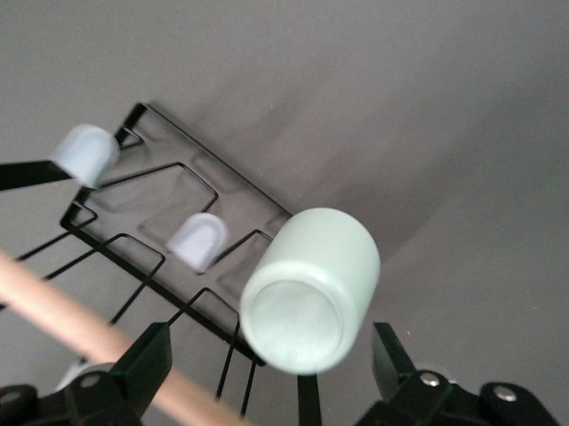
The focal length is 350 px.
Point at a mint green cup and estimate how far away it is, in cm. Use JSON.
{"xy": [311, 288], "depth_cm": 15.5}
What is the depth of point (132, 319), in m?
0.318
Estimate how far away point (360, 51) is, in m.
0.281
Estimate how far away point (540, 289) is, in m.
0.324
